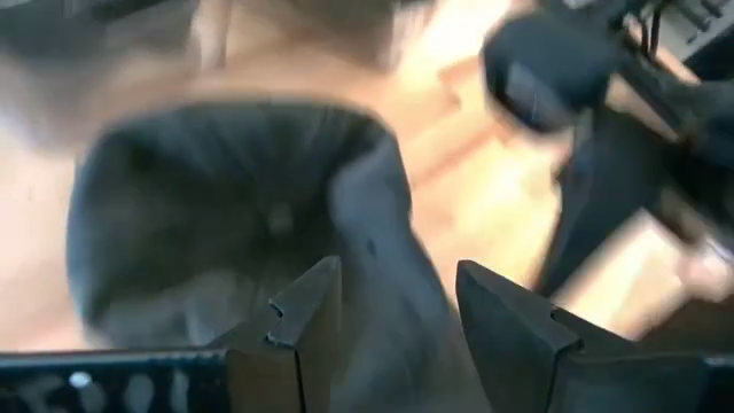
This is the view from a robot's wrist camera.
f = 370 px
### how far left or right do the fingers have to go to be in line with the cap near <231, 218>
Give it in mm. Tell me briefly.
96 millimeters to the left.

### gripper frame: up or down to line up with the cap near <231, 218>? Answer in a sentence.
Go down.

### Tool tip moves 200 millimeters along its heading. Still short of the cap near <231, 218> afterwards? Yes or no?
no

